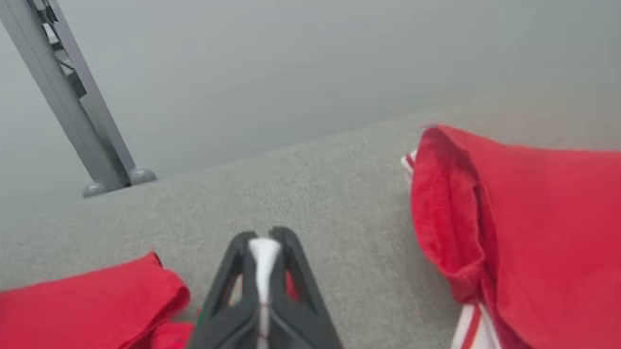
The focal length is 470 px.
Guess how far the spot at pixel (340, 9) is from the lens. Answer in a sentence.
Relative to the camera, the spot at pixel (340, 9) sits at a depth of 61.2 centimetres.
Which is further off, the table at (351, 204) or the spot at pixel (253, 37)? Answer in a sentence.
Comparing how far the table at (351, 204) and the spot at pixel (253, 37) are from the camera, the farther is the spot at pixel (253, 37).
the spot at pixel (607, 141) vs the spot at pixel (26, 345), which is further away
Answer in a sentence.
Out of the spot at pixel (607, 141) and the spot at pixel (26, 345), the one further from the camera is the spot at pixel (607, 141).
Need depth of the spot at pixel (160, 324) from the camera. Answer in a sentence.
The distance from the camera to the spot at pixel (160, 324) is 21.6 centimetres.
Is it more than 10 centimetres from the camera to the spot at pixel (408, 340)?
yep
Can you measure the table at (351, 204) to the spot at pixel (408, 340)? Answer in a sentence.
Taking depth into account, the table at (351, 204) and the spot at pixel (408, 340) are 11.0 centimetres apart.
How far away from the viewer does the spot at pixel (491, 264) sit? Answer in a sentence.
The photo places the spot at pixel (491, 264) at a depth of 18.5 centimetres.
